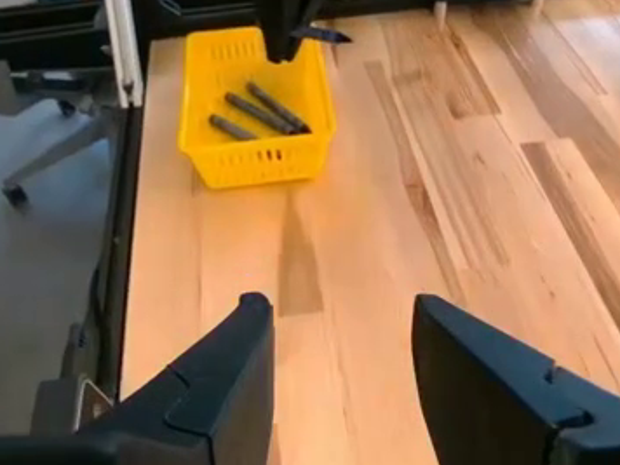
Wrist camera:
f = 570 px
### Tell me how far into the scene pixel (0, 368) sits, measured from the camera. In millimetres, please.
1259 mm from the camera.

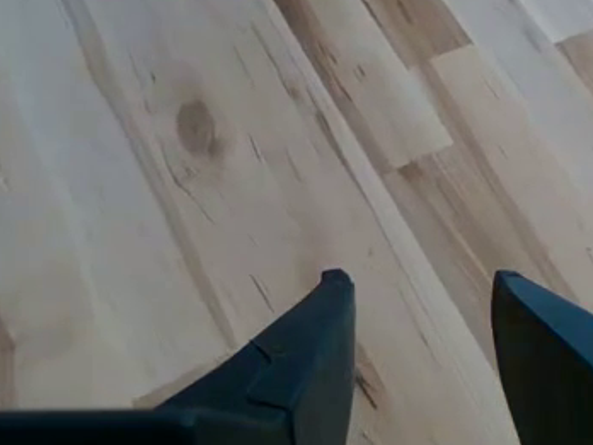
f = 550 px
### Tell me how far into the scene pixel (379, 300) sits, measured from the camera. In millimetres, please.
236 mm from the camera.

